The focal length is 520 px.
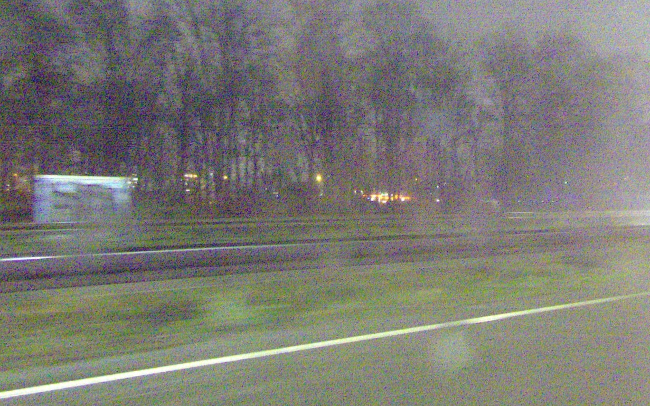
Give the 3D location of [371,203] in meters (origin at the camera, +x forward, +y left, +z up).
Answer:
(21.84, -2.00, -0.02)

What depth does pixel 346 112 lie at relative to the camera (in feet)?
106

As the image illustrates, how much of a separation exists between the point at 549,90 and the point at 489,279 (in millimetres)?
26907

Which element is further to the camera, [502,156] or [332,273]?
[502,156]

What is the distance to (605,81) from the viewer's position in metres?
29.7

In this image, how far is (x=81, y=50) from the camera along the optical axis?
2816cm

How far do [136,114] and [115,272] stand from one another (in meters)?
25.0

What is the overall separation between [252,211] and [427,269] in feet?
44.7

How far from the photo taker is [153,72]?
28625 mm

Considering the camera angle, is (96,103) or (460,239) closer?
(460,239)

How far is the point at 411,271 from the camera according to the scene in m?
7.60

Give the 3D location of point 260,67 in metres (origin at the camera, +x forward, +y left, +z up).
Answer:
(25.00, 3.04, 6.21)

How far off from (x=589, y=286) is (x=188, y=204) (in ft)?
51.7

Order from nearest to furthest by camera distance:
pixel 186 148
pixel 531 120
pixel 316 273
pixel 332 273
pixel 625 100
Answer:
pixel 332 273 → pixel 316 273 → pixel 186 148 → pixel 625 100 → pixel 531 120

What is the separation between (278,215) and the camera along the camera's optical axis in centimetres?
1731

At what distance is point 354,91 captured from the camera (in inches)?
1340

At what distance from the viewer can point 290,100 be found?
79.9ft

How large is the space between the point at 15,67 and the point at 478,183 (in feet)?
69.2

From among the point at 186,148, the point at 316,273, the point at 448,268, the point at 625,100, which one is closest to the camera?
the point at 316,273

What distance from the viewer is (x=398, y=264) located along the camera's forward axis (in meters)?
7.82

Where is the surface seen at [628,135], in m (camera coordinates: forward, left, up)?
(29.77, -18.31, 3.90)

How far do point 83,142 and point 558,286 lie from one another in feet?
96.4

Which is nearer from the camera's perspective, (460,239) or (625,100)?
(460,239)
